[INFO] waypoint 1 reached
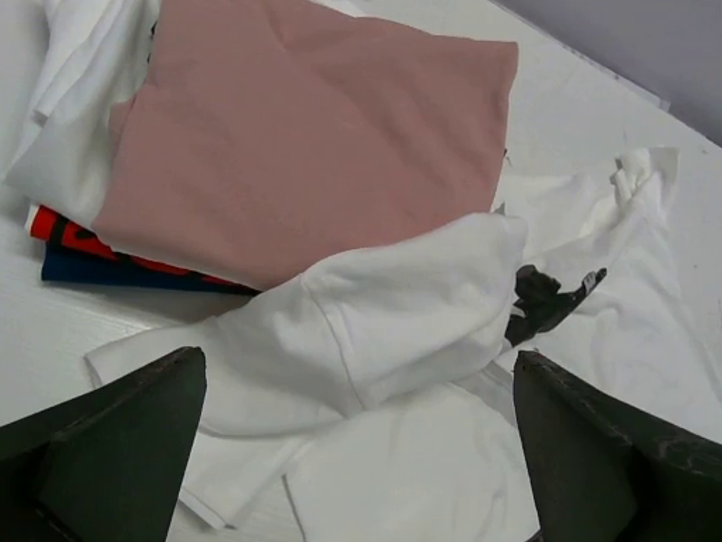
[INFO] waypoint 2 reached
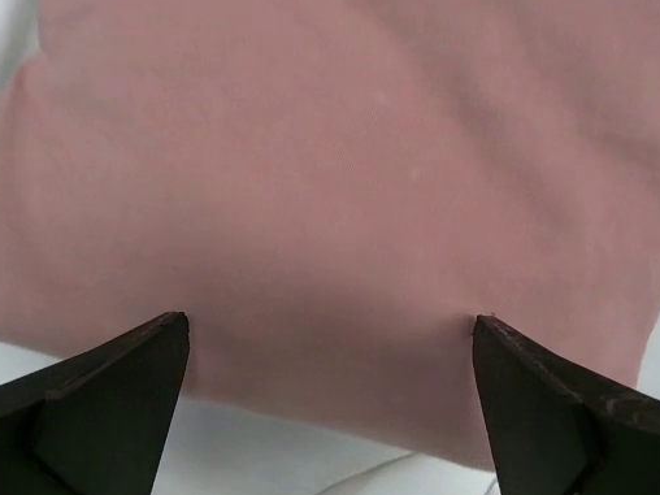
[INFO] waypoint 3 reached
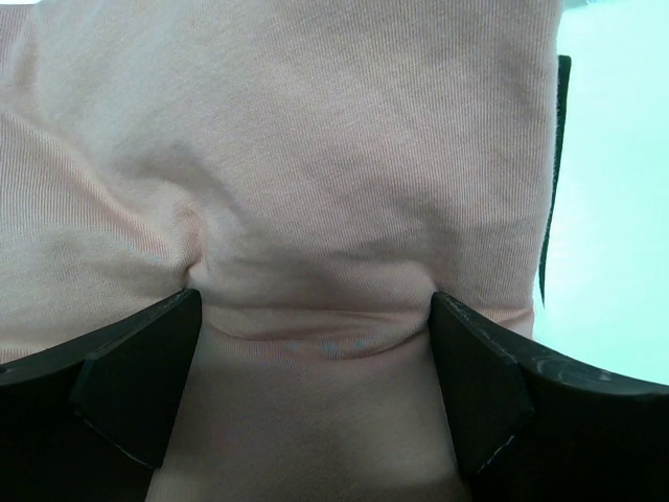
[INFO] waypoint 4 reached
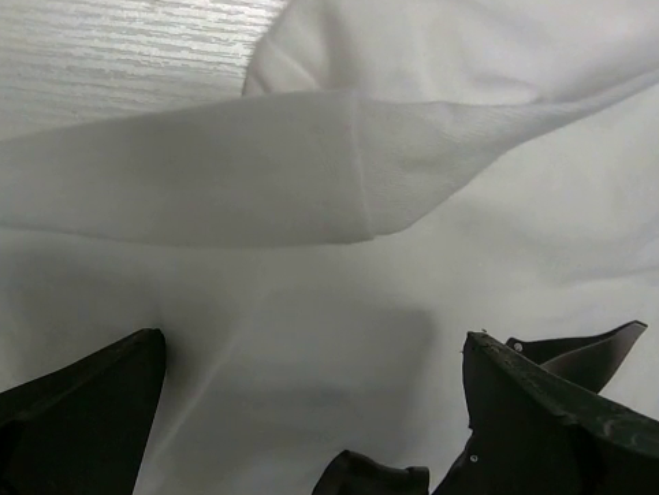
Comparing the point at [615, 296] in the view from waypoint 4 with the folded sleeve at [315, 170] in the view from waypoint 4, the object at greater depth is the point at [615, 296] in the view from waypoint 4.
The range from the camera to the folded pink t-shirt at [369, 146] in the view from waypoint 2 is 16 centimeters.
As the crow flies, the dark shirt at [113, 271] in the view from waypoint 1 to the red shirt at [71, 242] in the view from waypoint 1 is 3 centimeters.
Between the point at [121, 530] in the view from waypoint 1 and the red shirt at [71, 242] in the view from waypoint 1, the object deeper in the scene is the red shirt at [71, 242] in the view from waypoint 1.
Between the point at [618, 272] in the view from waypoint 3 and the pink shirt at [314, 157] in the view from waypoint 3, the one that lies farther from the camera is the point at [618, 272] in the view from waypoint 3.
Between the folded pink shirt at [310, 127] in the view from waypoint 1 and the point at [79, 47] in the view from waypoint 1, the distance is 15 centimeters.
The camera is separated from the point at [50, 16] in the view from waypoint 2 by 17 centimeters.
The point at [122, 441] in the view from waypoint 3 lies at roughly 10 centimeters from the camera.
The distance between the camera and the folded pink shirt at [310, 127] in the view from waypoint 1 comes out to 34 centimeters.
